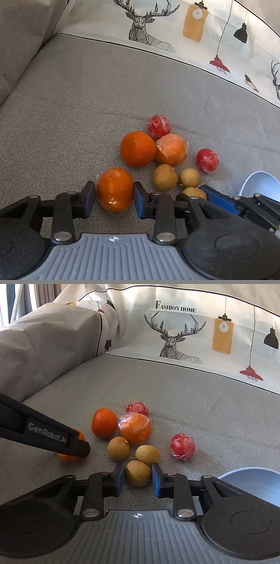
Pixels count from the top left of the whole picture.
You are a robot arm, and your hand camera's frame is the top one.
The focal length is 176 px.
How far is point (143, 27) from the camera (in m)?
0.37
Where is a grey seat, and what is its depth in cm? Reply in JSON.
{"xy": [73, 99], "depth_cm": 22.7}
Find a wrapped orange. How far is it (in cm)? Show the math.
Location: (115, 189)
Endpoints: (113, 167), (115, 212)
Span in pixels = sqrt((115 - 113)**2 + (212 - 167)**2) = 45 px
True span ~ 3.7 cm
Depth = focal length * true span / span in pixels = 176 * 3.7 / 45 = 14.5 cm
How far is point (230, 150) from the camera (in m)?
0.25
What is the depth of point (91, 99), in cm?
23.5
